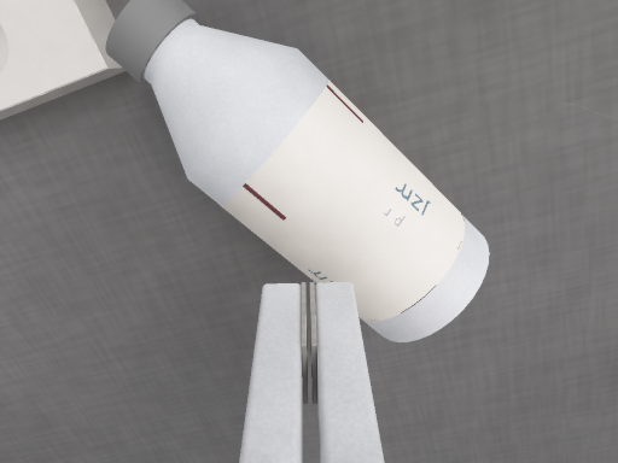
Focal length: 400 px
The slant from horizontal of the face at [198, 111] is 31°.
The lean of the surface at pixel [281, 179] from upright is 90°.
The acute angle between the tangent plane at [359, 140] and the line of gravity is 37°.
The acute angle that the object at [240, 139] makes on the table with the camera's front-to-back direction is 48°.
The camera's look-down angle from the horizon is 66°.
